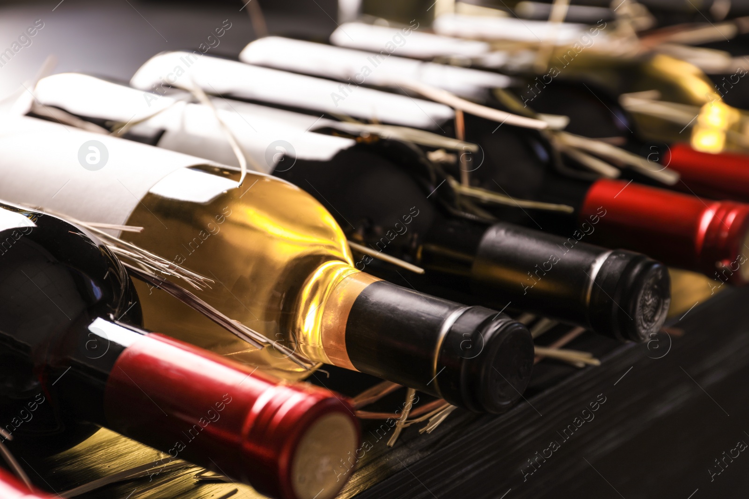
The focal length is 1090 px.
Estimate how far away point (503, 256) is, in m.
0.374
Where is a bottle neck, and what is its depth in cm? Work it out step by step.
Position in the image: (426, 343)
Edges: (324, 310), (530, 374)
Apparent size = √((530 - 324)² + (374 - 310)²) = 216 px
True size ≈ 6.3 cm
Depth = focal length × true size / apparent size = 1090 × 6.3 / 216 = 31.8 cm
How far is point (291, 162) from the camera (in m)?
0.400
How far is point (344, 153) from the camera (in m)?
0.399
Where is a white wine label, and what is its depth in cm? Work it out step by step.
Position in the image: (193, 123)
Edges: (37, 89), (352, 145)
Apparent size = √((352 - 37)² + (145 - 89)²) = 320 px
True size ≈ 12.4 cm
Depth = focal length × true size / apparent size = 1090 × 12.4 / 320 = 42.2 cm
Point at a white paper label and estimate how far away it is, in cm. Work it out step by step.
Position in the image: (288, 90)
Edges: (142, 66), (451, 117)
Apparent size = √((451 - 142)² + (117 - 66)²) = 313 px
True size ≈ 13.1 cm
Depth = focal length × true size / apparent size = 1090 × 13.1 / 313 = 45.6 cm
